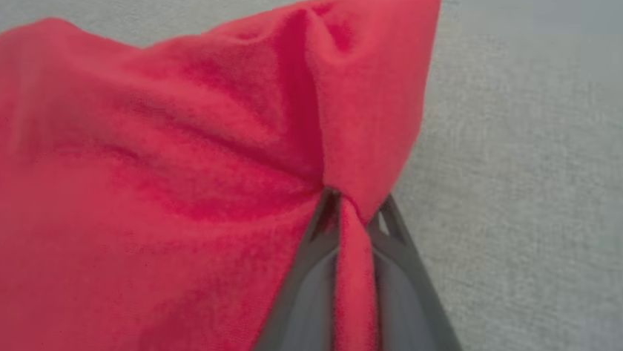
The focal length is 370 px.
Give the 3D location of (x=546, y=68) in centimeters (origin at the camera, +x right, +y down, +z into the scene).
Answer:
(14.6, -6.6, 21.2)

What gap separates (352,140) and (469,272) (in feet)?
0.243

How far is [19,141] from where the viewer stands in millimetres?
154

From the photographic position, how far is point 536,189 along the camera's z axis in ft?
0.502

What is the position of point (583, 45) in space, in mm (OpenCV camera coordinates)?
(189, -90, 233)

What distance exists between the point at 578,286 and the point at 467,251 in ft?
0.134

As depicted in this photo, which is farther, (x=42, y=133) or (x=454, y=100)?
(x=454, y=100)

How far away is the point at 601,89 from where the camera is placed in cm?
19.9

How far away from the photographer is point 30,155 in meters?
0.154

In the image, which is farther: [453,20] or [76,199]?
[453,20]

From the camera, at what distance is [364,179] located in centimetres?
9.4

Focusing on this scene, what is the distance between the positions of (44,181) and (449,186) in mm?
163

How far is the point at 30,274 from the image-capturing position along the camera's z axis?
0.428ft

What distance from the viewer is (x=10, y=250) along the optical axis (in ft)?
0.436

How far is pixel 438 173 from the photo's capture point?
159mm

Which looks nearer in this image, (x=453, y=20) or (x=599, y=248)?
(x=599, y=248)

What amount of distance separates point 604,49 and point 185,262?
29.1 centimetres

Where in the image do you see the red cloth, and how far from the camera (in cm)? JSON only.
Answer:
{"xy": [127, 188], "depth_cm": 14.1}
